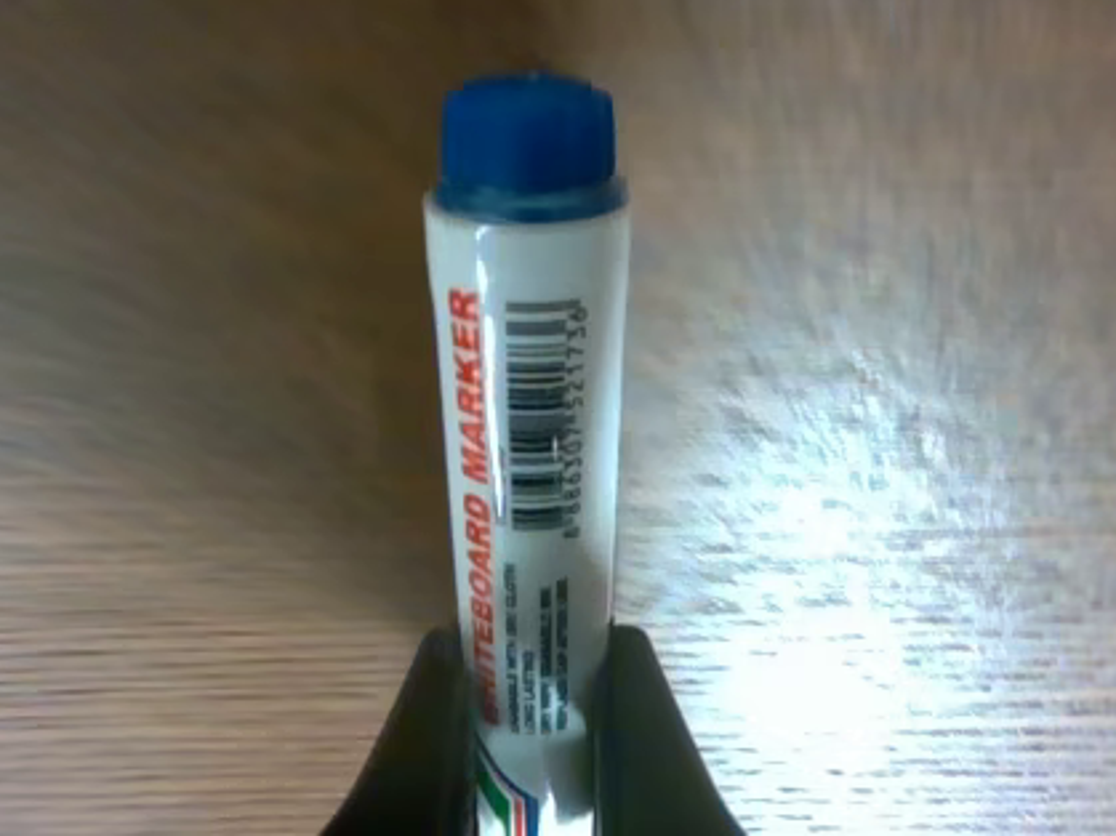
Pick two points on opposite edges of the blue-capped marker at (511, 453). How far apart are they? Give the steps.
True size ~ 1.4 cm
Opposite edges: (446, 453), (616, 453)
Size in the image = 616 - 446 = 170 px
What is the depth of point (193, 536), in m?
0.10
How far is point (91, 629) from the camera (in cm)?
10.4
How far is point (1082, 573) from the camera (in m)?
0.10
